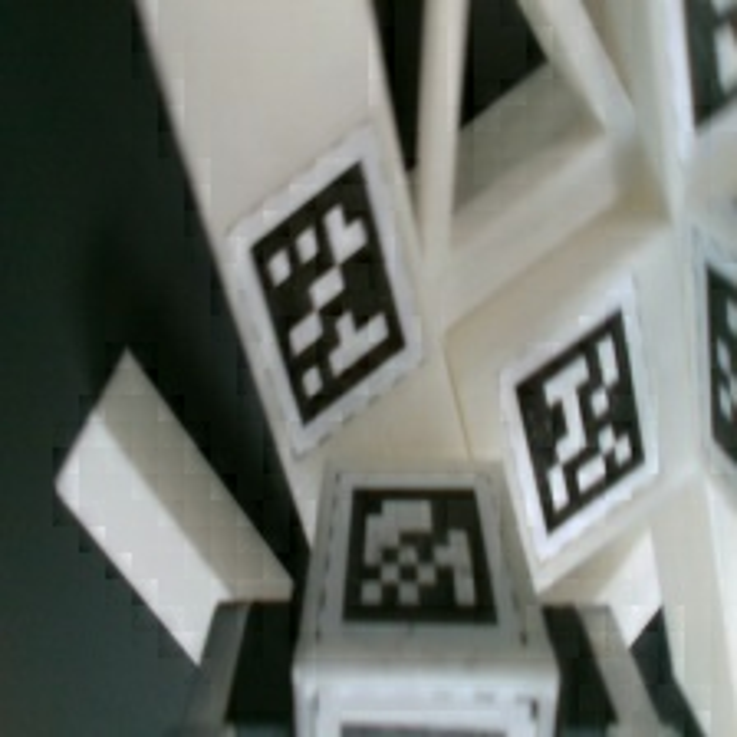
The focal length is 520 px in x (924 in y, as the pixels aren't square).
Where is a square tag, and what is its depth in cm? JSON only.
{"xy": [327, 281], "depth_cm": 8.3}
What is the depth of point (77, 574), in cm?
20.7
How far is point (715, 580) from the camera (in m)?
0.103
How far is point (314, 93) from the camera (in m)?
0.076
